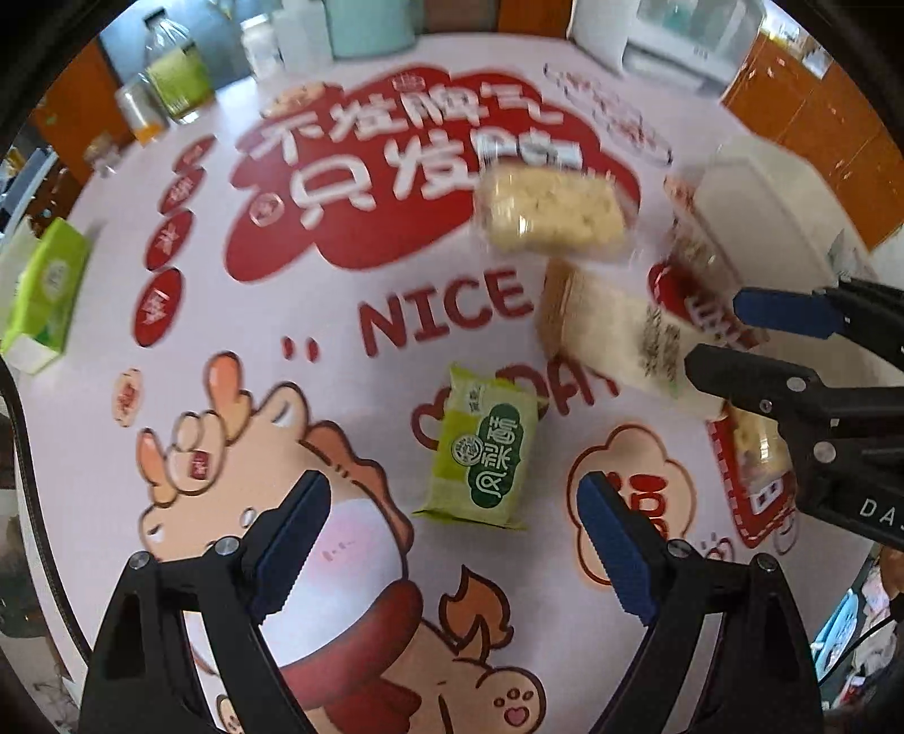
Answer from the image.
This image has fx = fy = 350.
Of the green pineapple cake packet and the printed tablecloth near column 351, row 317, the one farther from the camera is the printed tablecloth.
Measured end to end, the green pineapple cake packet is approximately 62 mm.
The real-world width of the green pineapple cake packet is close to 39 mm.
